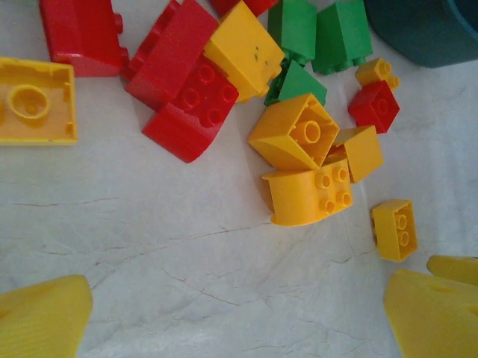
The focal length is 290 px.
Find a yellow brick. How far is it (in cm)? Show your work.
Position in the image: (241, 46)
Edges: (220, 24), (268, 86)
Apparent size = √((268 - 220)² + (86 - 24)²) = 78 px
Actual size ≈ 4.2 cm
Depth = focal length × actual size / apparent size = 290 × 4.2 / 78 = 15.6 cm
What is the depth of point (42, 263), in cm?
13.4
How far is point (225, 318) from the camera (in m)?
0.187
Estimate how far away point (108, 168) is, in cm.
14.9
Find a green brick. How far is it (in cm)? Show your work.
Position in the image: (342, 45)
Edges: (317, 40), (369, 32)
Apparent size = √((369 - 317)² + (40 - 32)²) = 53 px
Actual size ≈ 3.9 cm
Depth = focal length × actual size / apparent size = 290 × 3.9 / 53 = 21.3 cm
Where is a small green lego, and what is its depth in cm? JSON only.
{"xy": [294, 82], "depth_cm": 19.6}
